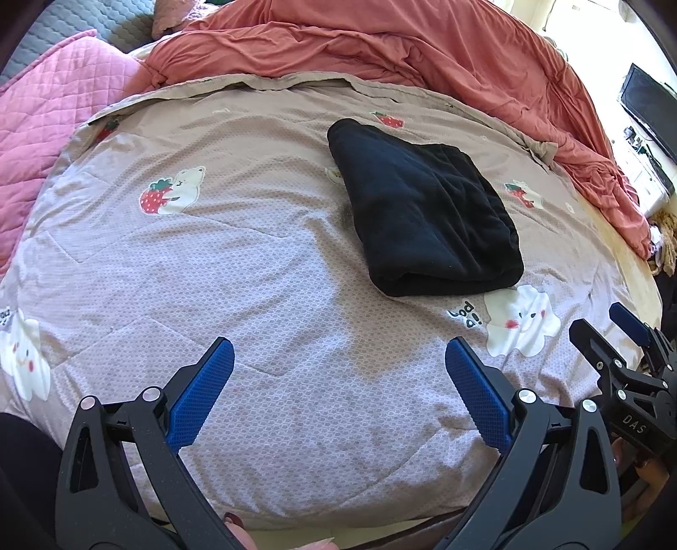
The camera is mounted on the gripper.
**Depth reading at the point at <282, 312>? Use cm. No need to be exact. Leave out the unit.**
21

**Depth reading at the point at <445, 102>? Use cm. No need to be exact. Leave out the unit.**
50

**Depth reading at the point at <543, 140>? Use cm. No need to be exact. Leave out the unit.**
51

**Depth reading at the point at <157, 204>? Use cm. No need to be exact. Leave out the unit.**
26

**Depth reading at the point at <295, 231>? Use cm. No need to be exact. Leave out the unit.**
26

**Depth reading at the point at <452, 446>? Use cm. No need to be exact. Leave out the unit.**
16

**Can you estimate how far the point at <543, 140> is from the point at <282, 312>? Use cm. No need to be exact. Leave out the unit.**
83

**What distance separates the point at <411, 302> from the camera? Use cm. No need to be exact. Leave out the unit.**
23

